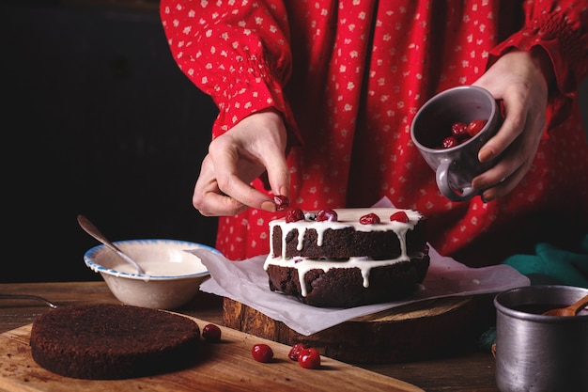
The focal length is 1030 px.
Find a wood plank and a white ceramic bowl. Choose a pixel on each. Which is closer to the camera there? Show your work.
Wood plank: pixel (380, 330), depth ≈ 98.2 cm
White ceramic bowl: pixel (158, 269), depth ≈ 117.8 cm
Depths: 98.2 < 117.8
Answer: wood plank
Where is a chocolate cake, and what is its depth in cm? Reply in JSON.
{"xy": [113, 341], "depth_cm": 91.7}
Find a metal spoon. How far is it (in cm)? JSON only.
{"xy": [106, 242], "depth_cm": 117.9}
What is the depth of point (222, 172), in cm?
105.5
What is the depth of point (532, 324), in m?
0.851
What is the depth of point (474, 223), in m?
1.234
